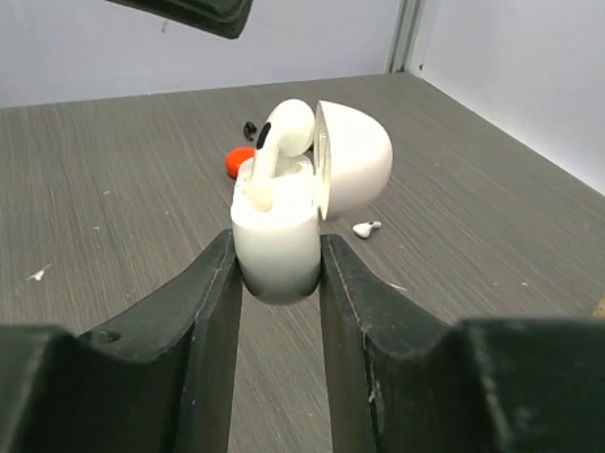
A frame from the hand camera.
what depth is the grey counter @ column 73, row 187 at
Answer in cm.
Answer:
51.0 centimeters
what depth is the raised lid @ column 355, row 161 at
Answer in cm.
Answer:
11.9 centimeters
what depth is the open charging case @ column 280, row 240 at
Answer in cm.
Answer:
11.5 centimeters
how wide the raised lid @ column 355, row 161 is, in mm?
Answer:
19 millimeters
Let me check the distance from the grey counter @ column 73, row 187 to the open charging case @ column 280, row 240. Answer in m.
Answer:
0.448 meters
